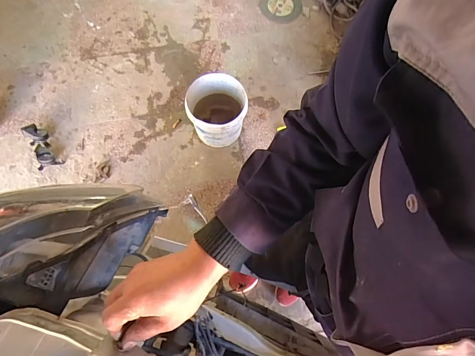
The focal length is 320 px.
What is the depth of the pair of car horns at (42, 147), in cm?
154.5
